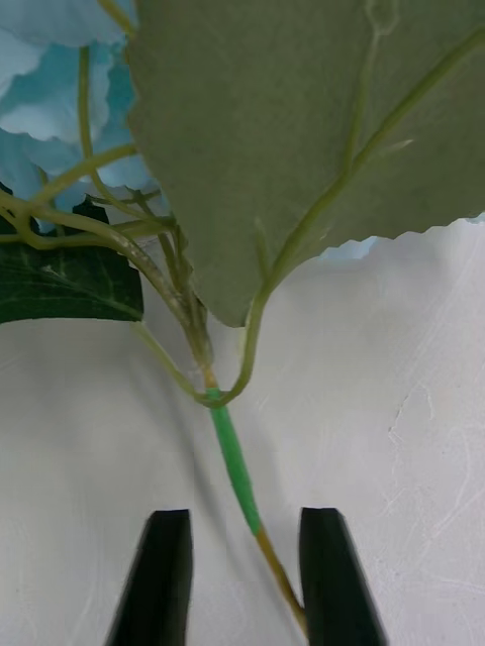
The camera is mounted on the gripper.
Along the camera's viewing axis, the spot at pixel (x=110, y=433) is 11.5 centimetres out.
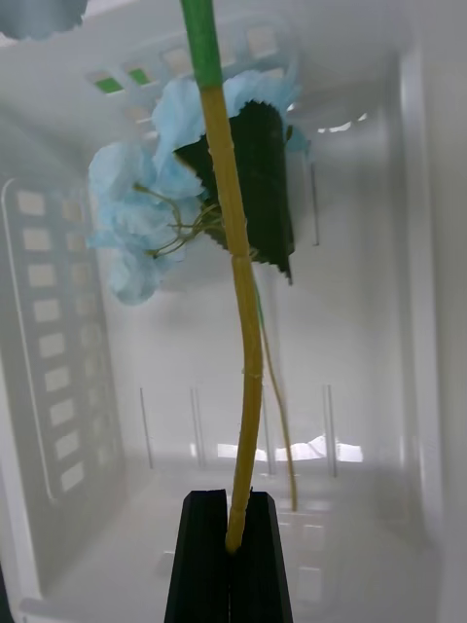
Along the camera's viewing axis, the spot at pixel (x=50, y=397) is 27.3 centimetres out.
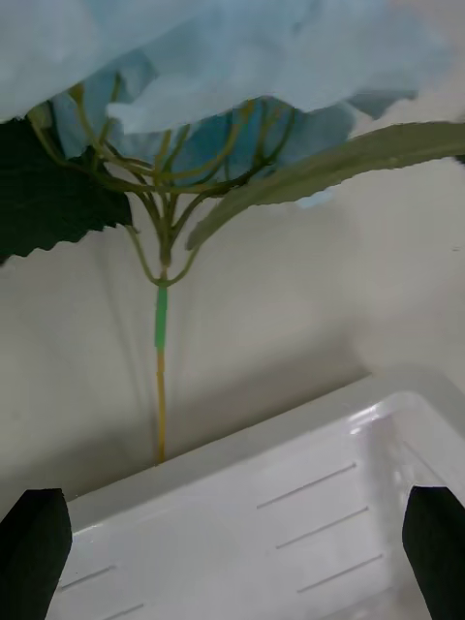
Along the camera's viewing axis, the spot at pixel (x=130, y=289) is 19.2 centimetres out.
